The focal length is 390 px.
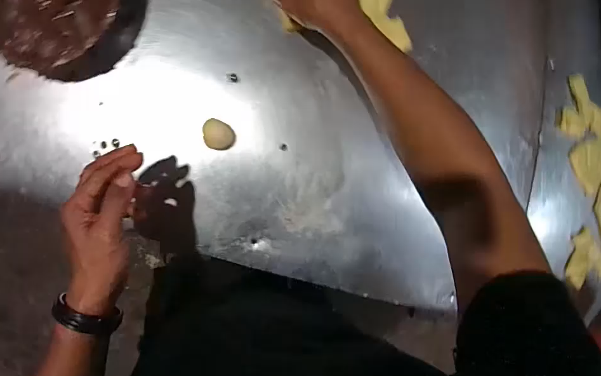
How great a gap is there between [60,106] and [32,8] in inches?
5.18

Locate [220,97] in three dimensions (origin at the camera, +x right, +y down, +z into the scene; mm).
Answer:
(-90, -105, 436)

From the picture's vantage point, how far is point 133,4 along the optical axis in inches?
16.06

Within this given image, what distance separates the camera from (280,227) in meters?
0.463

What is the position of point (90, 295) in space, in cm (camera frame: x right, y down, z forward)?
(-16.3, 8.9, 27.1)

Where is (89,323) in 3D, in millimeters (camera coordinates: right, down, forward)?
(-168, 116, 275)

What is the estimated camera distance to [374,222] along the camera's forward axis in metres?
0.489

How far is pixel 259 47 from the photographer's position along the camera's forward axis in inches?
17.35

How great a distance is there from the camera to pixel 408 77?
341 mm

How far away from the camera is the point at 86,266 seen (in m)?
0.272

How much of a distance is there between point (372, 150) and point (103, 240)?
330 mm

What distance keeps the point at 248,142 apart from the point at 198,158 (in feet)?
0.200

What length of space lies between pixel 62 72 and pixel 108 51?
6.4 centimetres

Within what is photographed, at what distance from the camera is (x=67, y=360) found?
0.261 m

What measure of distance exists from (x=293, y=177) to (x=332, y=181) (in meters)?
0.048

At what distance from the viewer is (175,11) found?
0.423 m

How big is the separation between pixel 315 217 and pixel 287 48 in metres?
0.203

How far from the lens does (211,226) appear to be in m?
0.453
